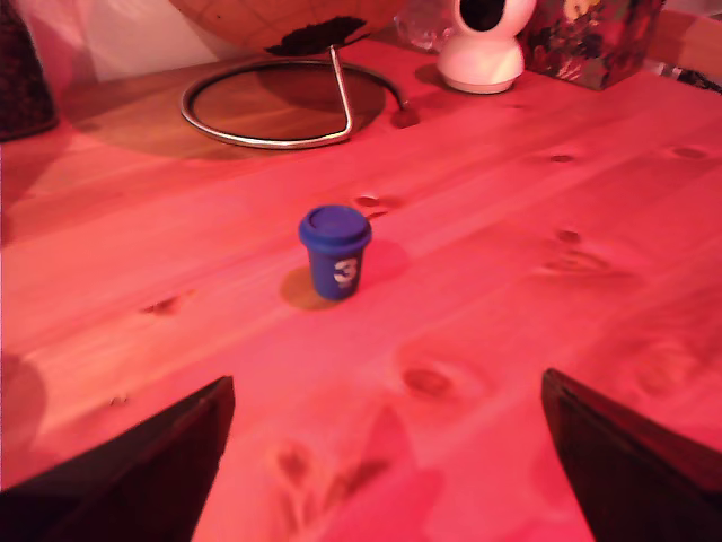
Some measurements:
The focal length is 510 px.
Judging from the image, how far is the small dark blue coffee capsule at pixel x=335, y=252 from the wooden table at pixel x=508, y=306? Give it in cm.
9.6 centimetres
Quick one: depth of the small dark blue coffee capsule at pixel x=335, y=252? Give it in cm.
23.5 centimetres
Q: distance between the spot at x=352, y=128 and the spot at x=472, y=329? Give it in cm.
21.2 centimetres
